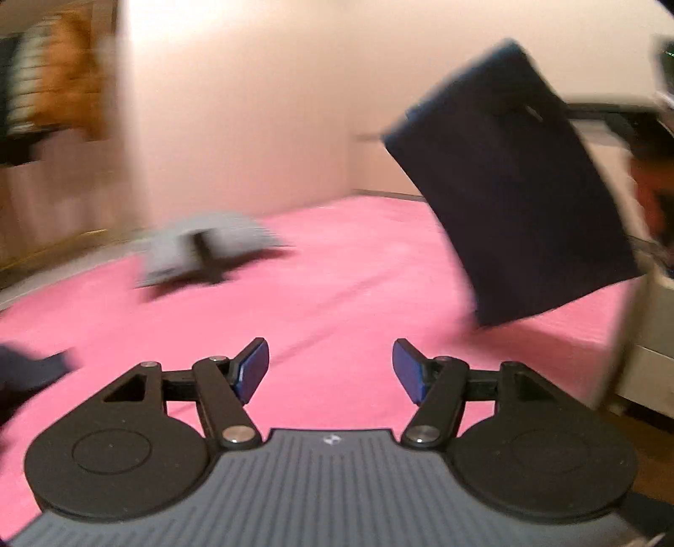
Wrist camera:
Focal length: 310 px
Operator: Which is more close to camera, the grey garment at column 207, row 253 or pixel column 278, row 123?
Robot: the grey garment at column 207, row 253
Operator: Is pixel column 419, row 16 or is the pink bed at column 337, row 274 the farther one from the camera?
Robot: pixel column 419, row 16
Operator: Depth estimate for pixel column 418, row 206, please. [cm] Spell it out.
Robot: one hundred thirty-five centimetres
